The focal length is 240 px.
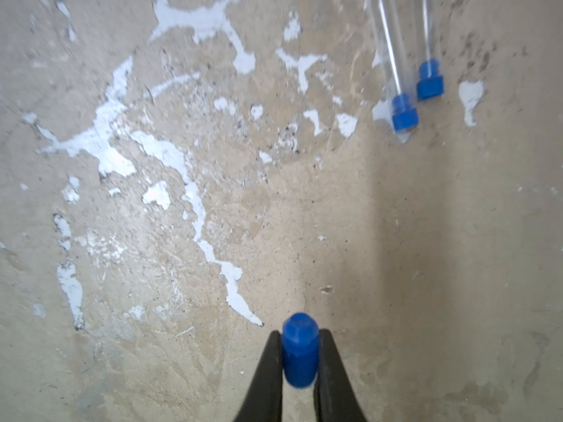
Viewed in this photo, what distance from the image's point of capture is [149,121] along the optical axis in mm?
145

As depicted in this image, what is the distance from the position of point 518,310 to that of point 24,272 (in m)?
0.37

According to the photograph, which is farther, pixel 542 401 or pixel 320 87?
pixel 542 401

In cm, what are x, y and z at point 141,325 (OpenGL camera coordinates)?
(-9.2, -7.0, -16.4)

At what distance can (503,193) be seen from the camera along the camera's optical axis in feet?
0.59

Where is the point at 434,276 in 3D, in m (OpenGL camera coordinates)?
(0.125, -0.049, -0.185)

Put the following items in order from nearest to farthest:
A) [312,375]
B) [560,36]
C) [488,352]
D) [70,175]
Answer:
[312,375] → [70,175] → [560,36] → [488,352]

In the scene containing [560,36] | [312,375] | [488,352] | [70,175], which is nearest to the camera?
[312,375]

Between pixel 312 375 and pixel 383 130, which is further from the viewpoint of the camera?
pixel 383 130

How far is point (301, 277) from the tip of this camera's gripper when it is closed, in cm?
7.7

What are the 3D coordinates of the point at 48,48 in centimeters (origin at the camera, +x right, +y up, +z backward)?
(-12.3, 8.1, -13.4)

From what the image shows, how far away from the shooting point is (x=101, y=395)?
16.8cm

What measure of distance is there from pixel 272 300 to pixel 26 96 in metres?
0.18

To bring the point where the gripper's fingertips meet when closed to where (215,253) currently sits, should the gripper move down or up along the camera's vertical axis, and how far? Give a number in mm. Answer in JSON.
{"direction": "up", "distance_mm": 24}

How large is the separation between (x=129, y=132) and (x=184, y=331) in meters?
0.12

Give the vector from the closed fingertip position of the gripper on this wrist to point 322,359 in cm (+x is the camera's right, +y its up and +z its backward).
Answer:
(0.7, 0.5, 1.8)

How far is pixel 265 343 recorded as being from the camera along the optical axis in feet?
0.58

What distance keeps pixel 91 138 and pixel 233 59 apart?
92 mm

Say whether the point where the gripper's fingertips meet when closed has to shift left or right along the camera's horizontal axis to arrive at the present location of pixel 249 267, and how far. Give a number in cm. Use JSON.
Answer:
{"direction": "left", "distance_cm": 2.8}

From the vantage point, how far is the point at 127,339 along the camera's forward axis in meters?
0.16

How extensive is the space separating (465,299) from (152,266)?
0.24 m

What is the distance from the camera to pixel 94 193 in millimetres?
148

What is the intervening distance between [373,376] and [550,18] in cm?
29.1

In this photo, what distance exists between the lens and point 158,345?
0.17 m

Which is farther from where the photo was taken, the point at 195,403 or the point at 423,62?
the point at 195,403

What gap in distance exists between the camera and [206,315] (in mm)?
167

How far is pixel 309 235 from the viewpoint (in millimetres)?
167
